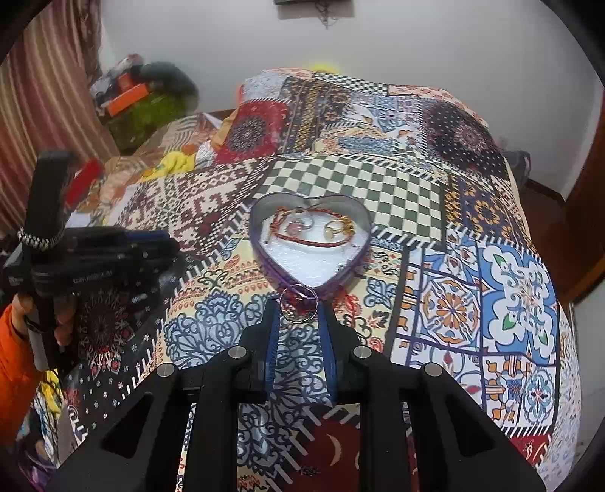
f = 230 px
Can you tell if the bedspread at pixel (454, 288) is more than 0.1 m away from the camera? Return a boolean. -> True
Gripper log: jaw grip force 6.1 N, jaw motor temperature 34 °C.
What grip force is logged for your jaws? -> 6.1 N
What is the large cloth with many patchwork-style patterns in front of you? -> It is a patterned bedspread covering a bed.
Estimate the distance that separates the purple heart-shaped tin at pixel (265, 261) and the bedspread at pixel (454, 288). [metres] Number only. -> 0.161
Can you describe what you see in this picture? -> Black gripper jaws hold a ring near an open heart-shaped container of jewellery on a bed with a patchwork-patterned cover, while a person's hand holds another black device at the left.
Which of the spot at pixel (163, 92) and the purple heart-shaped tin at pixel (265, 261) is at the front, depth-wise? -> purple heart-shaped tin at pixel (265, 261)
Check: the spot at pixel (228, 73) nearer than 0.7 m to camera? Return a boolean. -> False
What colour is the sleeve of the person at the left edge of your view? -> The sleeve is orange.
